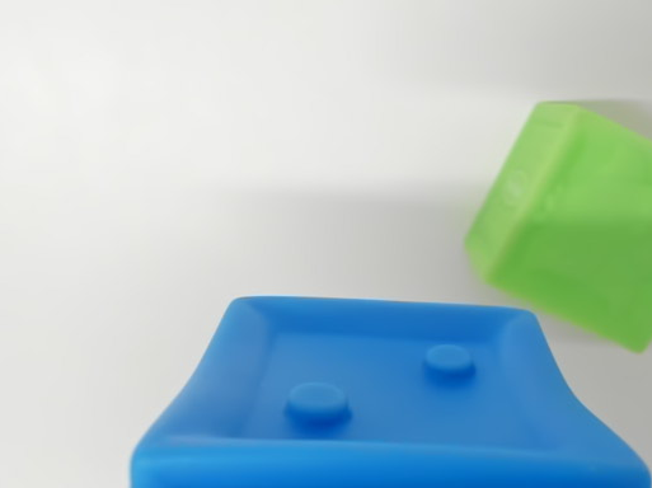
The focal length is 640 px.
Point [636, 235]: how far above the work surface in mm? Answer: Its height is 52 mm.
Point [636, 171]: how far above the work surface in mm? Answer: It's 52 mm up.
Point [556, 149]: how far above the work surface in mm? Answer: It's 51 mm up.
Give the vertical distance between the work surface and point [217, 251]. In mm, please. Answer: It's 0 mm up.
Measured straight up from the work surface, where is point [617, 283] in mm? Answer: It's 52 mm up.
